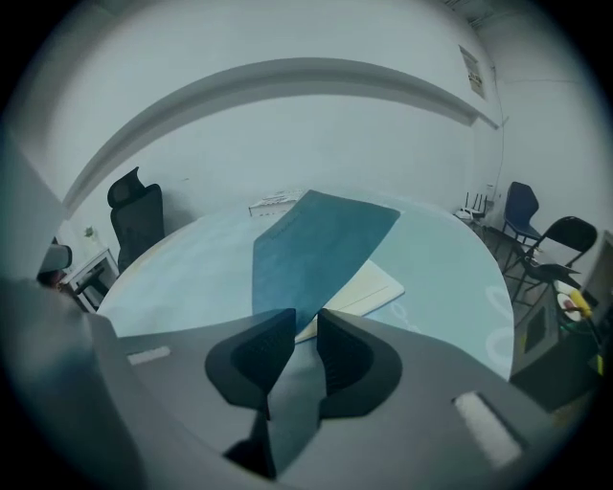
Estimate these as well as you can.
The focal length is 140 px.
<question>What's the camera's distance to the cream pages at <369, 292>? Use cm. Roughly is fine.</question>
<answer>about 15 cm</answer>
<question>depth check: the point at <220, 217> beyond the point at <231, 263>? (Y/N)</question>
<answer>Y</answer>
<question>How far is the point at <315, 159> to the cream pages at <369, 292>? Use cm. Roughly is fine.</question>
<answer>about 89 cm</answer>
